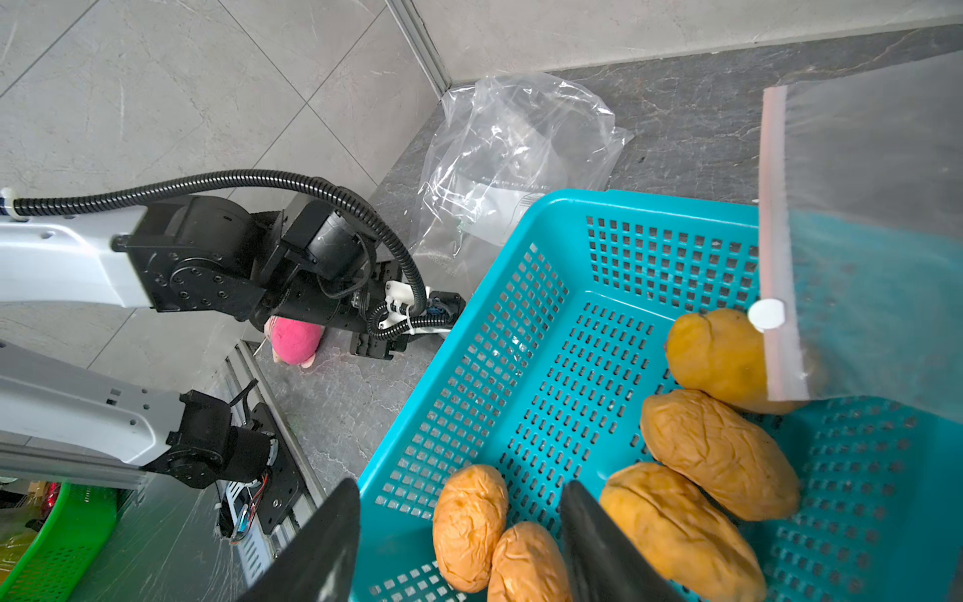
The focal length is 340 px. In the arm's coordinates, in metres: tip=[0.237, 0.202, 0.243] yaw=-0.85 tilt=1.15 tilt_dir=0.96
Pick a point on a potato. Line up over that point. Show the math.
Potato: at (693, 546)
Where the gripper would land: (605, 538)
Gap right in the picture ≈ 0.056 m
Gap up in the picture ≈ -0.007 m
Picture right, in the arm's axes = (cos(yaw), sin(yaw)) = (cos(-0.85), sin(-0.85)) = (0.660, -0.751)
Picture up, in the arm's axes = (-sin(yaw), cos(yaw)) = (0.751, 0.660)
Move = gap right · picture right + gap up · picture up = 0.056 · (0.660, -0.751) + (-0.007) · (0.751, 0.660) = (0.032, -0.047) m
Goal = tip + move = (0.237, 0.202) + (0.032, -0.047) = (0.269, 0.155) m
Length of the move = √(0.032² + (-0.047)²) = 0.057 m
Lined up before moving (within 0.02 m)? 0.057 ≥ 0.02, so no
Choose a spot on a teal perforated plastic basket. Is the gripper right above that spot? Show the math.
Teal perforated plastic basket: at (543, 374)
Where the gripper would land: (605, 538)
Gap right in the picture ≈ -0.030 m
Gap up in the picture ≈ 0.129 m
Picture right, in the arm's axes = (cos(yaw), sin(yaw)) = (cos(-0.85), sin(-0.85)) = (0.660, -0.751)
Picture up, in the arm's axes = (-sin(yaw), cos(yaw)) = (0.751, 0.660)
Move = gap right · picture right + gap up · picture up = -0.030 · (0.660, -0.751) + 0.129 · (0.751, 0.660) = (0.077, 0.108) m
Goal = tip + move = (0.237, 0.202) + (0.077, 0.108) = (0.314, 0.310) m
Length of the move = √(0.077² + 0.108²) = 0.133 m
Lined up (within 0.02 m)? 0.133 ≥ 0.02, so no
